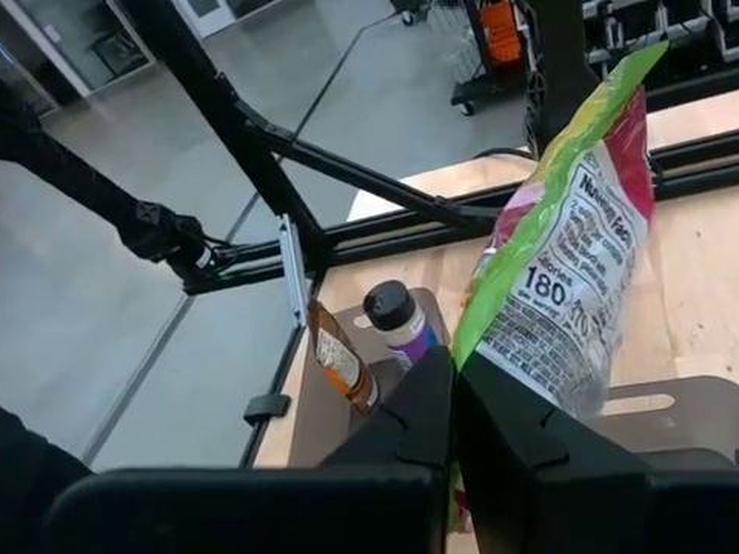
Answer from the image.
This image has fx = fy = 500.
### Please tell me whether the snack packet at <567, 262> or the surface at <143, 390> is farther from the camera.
Probably the surface at <143, 390>.

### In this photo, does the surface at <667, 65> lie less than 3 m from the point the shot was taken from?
Yes.

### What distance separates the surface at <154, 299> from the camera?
Somewhere near 2.77 m.

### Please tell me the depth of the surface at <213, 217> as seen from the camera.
2.98 m.

